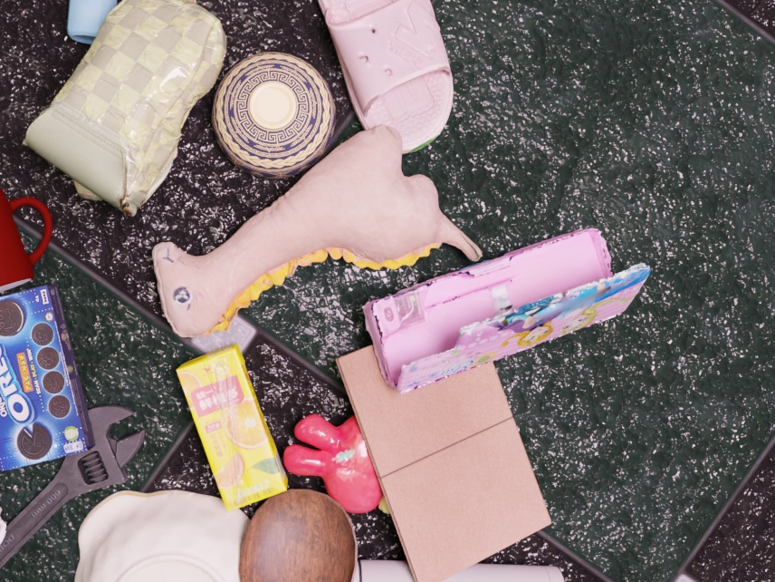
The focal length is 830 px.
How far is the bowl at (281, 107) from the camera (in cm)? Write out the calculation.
Opposite edges: (273, 52), (273, 178)
True span ≈ 11.1 cm
Span in pixels = 178 - 52 = 126 px
Distance from the camera = focal length · true span / span in pixels = 830 · 11.1 / 126 = 73.1 cm
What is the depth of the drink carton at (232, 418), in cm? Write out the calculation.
Opposite edges: (205, 354), (259, 501)
True span ≈ 13.9 cm
Span in pixels = √((259 - 205)² + (501 - 354)²) = 157 px
Distance from the camera = focal length · true span / span in pixels = 830 · 13.9 / 157 = 73.5 cm
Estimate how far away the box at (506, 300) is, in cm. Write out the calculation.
Opposite edges: (377, 360), (646, 265)
True span ≈ 24.1 cm
Span in pixels = √((646 - 377)² + (360 - 265)²) = 285 px
Distance from the camera = focal length · true span / span in pixels = 830 · 24.1 / 285 = 70.2 cm
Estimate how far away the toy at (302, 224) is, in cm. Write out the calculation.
Opposite edges: (154, 267), (437, 190)
True span ≈ 25.9 cm
Span in pixels = √((437 - 154)² + (267 - 190)²) = 293 px
Distance from the camera = focal length · true span / span in pixels = 830 · 25.9 / 293 = 73.4 cm
